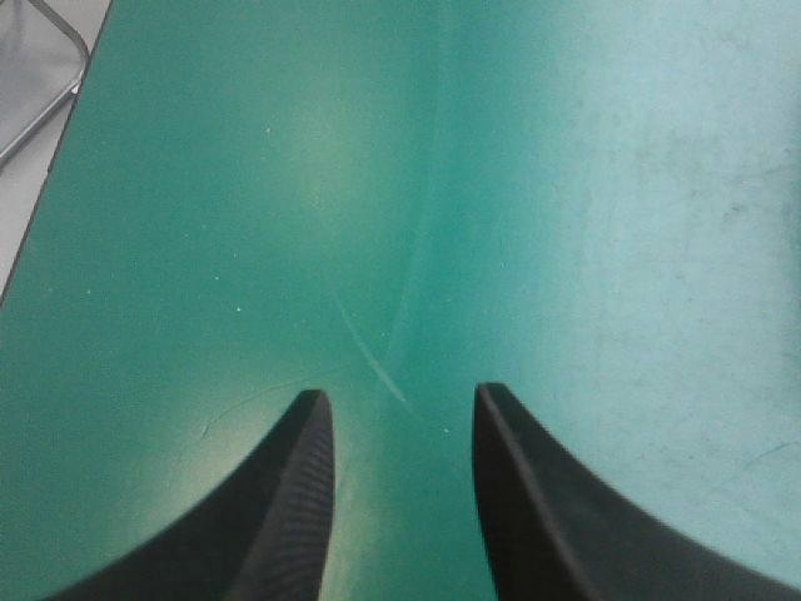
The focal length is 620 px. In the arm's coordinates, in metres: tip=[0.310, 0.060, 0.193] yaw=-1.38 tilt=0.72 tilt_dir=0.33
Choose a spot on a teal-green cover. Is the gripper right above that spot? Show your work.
Teal-green cover: pixel (502, 188)
Where the gripper would land: (442, 462)
Gap right in the image ≈ 0.033 m
Gap up in the image ≈ 0.115 m
Image right, in the arm's axes = (cos(yaw), sin(yaw)) = (cos(-1.38), sin(-1.38)) = (0.190, -0.982)
Image up, in the arm's axes = (-sin(yaw), cos(yaw)) = (0.982, 0.190)
Move = gap right · image right + gap up · image up = 0.033 · (0.190, -0.982) + 0.115 · (0.982, 0.190) = (0.119, -0.011) m
Goal = tip + move = (0.310, 0.060) + (0.119, -0.011) = (0.429, 0.049) m
Distance to move = √(0.119² + (-0.011)²) = 0.120 m
Lined up (within 0.02 m)? 0.120 ≥ 0.02, so no
